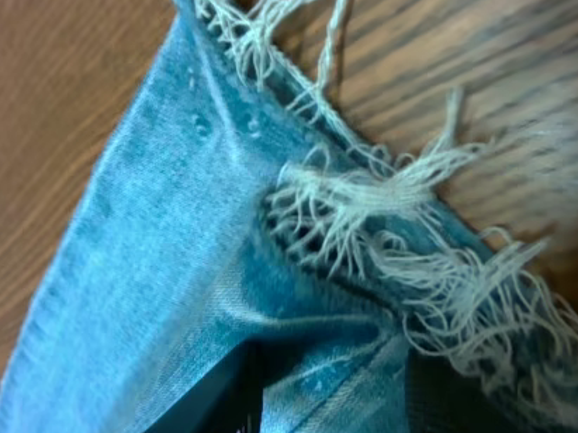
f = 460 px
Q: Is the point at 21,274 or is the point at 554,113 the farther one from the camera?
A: the point at 21,274
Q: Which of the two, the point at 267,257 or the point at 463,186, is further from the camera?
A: the point at 267,257
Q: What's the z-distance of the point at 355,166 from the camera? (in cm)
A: 9cm
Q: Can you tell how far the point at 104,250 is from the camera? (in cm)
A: 15cm
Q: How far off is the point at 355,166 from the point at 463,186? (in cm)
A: 2cm
